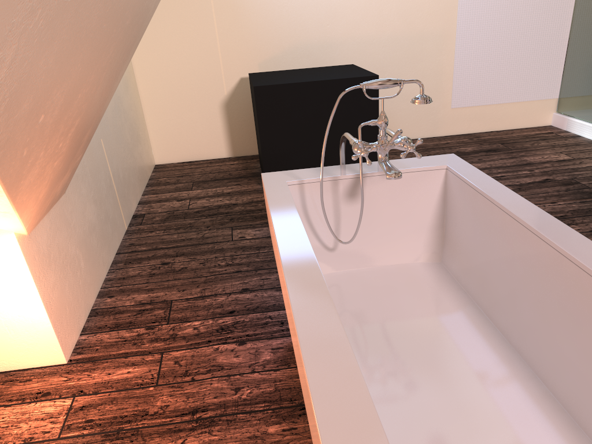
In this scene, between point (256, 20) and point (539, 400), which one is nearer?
point (539, 400)

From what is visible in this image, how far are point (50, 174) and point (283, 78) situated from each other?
245 cm

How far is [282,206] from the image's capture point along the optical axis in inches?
66.9

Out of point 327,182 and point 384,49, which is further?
point 384,49

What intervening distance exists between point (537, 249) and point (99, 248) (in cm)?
217

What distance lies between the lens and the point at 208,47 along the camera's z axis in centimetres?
438

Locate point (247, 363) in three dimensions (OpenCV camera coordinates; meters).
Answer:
(-0.19, 0.48, 2.03)

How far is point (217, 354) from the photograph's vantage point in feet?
6.87

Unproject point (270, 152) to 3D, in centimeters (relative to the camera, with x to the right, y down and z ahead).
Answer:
(-19, -65, 371)

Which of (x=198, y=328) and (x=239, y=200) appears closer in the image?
(x=198, y=328)

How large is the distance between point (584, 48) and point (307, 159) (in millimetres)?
2792

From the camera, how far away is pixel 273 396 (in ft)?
6.08

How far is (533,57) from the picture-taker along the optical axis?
4.76 metres

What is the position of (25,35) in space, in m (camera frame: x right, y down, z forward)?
(-0.40, -0.31, 0.76)

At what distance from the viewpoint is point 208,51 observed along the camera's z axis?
4400 millimetres

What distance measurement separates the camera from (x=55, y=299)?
2.07 metres

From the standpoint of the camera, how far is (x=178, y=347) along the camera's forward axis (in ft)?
7.06

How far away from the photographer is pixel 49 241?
2.09m

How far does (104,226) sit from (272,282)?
1.04m

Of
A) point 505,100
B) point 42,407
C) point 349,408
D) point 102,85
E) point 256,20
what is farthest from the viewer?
point 505,100

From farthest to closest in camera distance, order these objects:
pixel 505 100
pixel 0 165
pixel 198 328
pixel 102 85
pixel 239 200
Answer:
pixel 505 100 > pixel 239 200 > pixel 198 328 > pixel 102 85 > pixel 0 165

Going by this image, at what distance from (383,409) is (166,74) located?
12.7 feet

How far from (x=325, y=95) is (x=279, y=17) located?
4.03 feet
